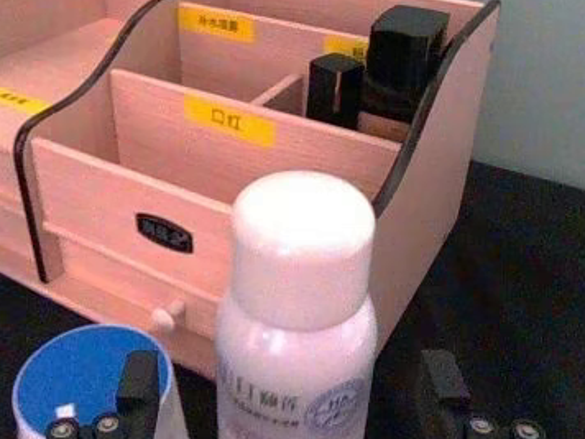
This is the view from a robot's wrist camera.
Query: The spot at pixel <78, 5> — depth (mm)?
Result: 431
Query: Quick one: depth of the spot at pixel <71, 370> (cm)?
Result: 23.1
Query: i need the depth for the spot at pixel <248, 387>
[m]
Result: 0.170
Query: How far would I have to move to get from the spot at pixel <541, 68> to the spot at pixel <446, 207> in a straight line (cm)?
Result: 14.1
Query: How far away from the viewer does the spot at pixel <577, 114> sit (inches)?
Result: 17.1
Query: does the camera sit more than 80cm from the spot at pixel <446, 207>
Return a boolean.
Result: False
